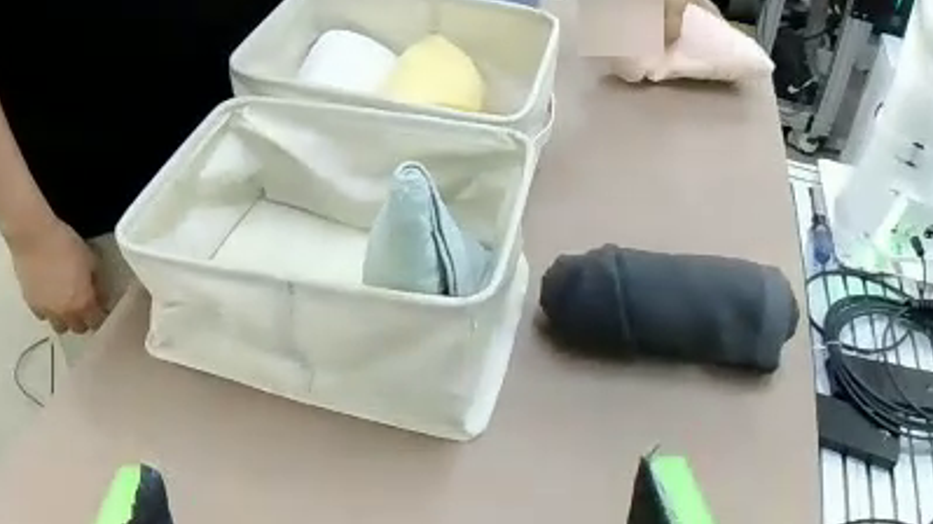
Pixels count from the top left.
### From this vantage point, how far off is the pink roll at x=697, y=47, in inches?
39.1 inches.

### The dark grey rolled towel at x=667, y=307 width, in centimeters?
9.0 centimeters.

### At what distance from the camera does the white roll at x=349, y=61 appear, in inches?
34.1 inches.

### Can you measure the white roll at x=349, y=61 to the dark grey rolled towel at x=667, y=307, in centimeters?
42.1 centimeters.

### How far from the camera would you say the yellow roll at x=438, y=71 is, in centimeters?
86.6 centimeters.

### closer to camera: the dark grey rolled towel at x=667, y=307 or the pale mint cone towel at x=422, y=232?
The pale mint cone towel.

